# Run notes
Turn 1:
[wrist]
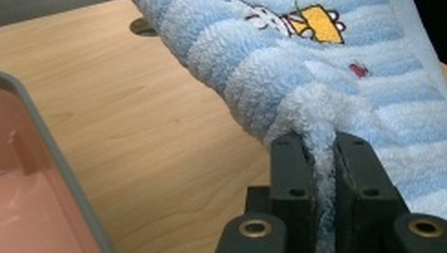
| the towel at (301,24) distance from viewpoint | 18 centimetres. |
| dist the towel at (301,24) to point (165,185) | 18 centimetres. |
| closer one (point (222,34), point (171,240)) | Point (222,34). |
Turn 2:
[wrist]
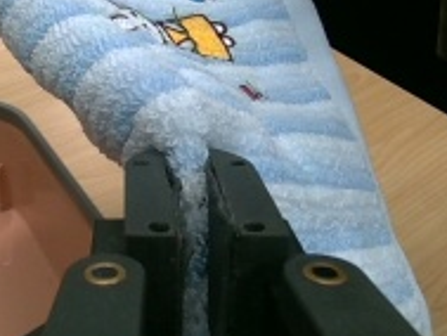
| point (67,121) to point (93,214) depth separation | 19 centimetres. |
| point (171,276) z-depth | 8 centimetres. |
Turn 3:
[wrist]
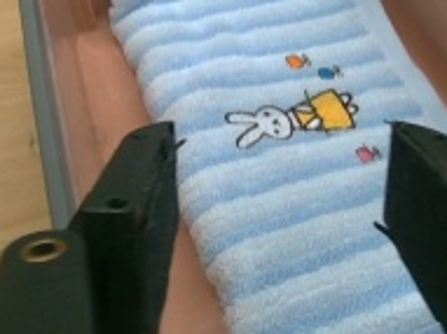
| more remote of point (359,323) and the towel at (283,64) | The towel at (283,64). |
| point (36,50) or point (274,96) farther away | Point (274,96). |
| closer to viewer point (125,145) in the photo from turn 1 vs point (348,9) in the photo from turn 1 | Point (348,9) in the photo from turn 1. |
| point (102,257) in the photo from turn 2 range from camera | 7 centimetres. |
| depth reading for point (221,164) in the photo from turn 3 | 21 centimetres. |
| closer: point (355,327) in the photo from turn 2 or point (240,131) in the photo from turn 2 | Point (355,327) in the photo from turn 2. |
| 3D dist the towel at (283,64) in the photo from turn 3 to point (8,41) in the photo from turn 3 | 16 centimetres. |
